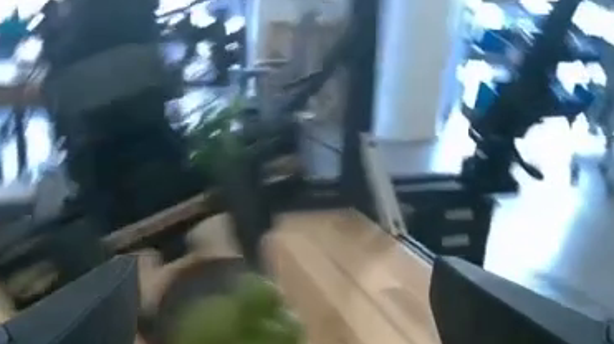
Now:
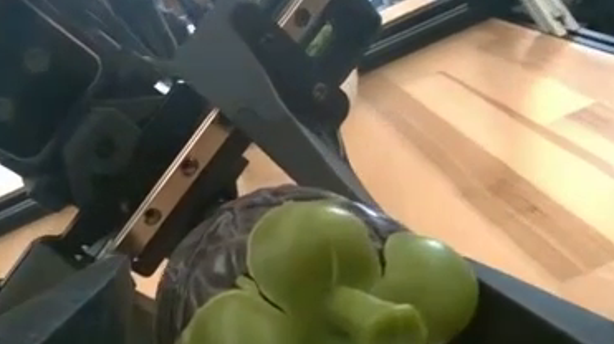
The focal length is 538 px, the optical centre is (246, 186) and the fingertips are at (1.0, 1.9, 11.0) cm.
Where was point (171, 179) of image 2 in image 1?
[167, 216]
